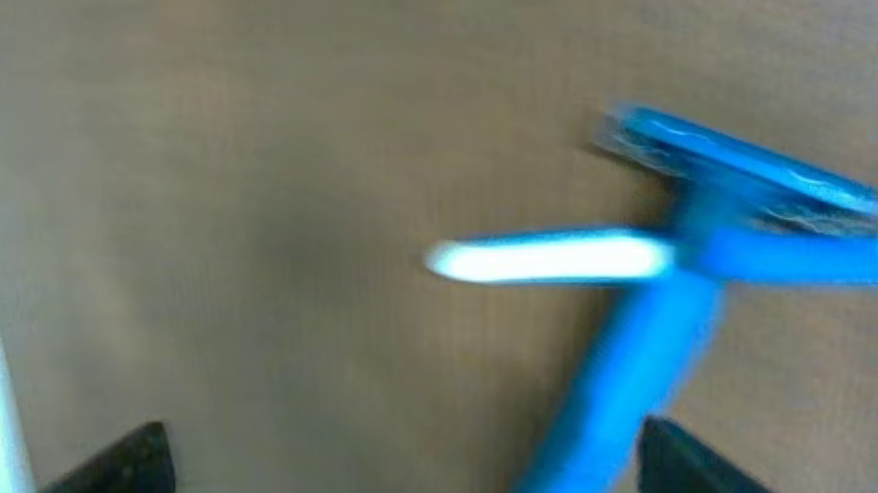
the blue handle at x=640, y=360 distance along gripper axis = 28 mm
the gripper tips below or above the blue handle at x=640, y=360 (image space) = below
